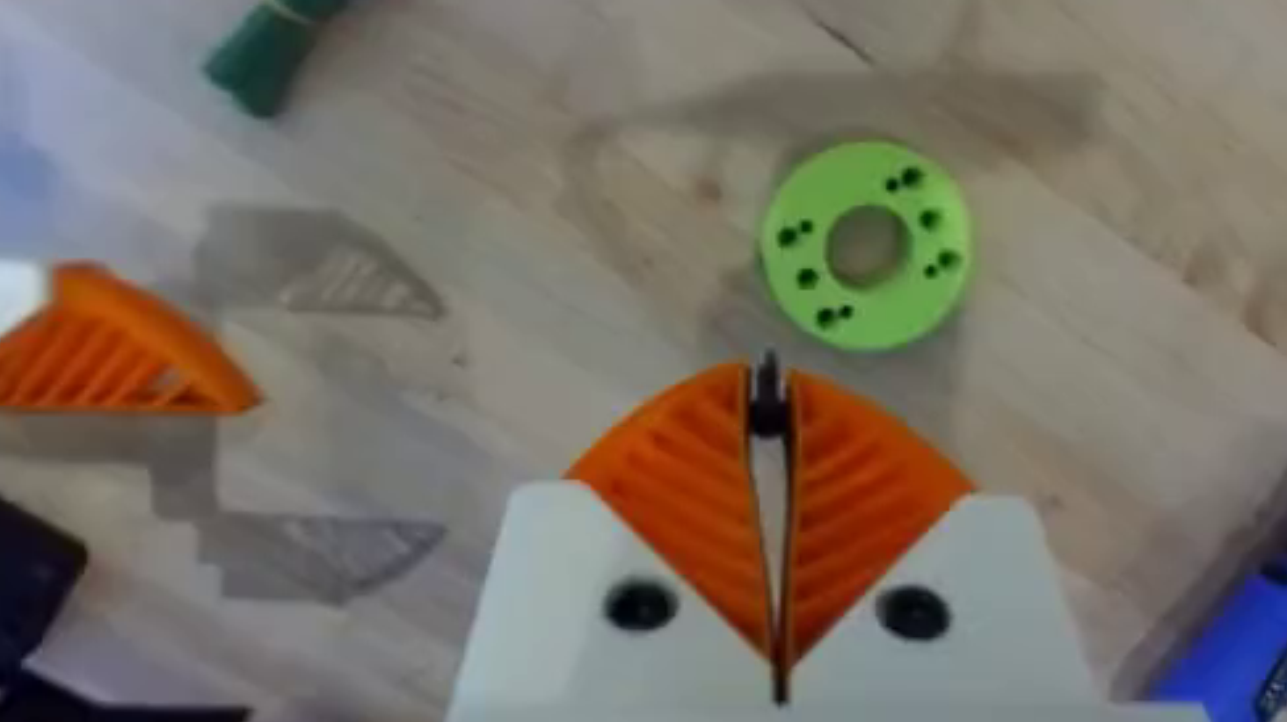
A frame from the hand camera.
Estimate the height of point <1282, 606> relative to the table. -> 1.4 inches
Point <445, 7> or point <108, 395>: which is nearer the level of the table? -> point <445, 7>
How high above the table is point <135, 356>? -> 6.6 inches
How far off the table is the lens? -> 16.6 inches
